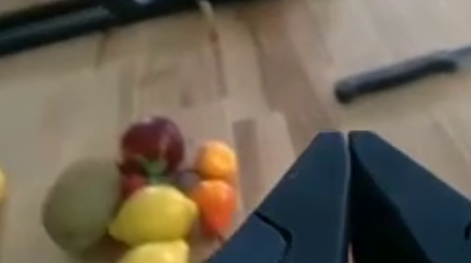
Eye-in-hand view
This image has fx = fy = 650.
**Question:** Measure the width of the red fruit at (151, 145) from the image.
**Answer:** about 1.8 inches

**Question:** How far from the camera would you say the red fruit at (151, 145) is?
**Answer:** about 18.9 inches

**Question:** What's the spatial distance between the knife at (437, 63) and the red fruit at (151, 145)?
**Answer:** about 9.5 inches

